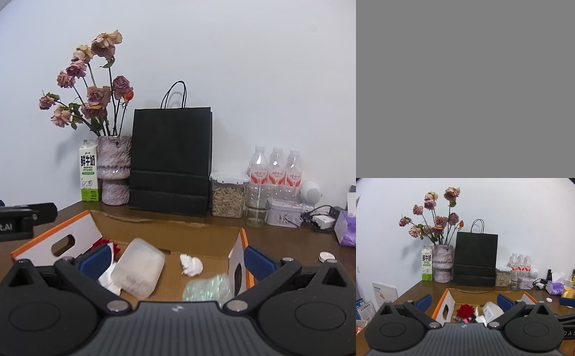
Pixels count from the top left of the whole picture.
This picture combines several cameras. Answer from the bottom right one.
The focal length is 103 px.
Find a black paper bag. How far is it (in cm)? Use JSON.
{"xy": [474, 260], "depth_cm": 60.8}
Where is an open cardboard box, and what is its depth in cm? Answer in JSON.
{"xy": [450, 301], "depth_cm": 36.1}
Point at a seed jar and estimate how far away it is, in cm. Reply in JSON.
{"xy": [501, 276], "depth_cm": 61.9}
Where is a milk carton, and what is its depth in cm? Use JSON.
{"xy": [427, 263], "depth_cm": 64.1}
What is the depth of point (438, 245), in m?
0.586
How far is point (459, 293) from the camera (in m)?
0.393
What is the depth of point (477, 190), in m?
0.601
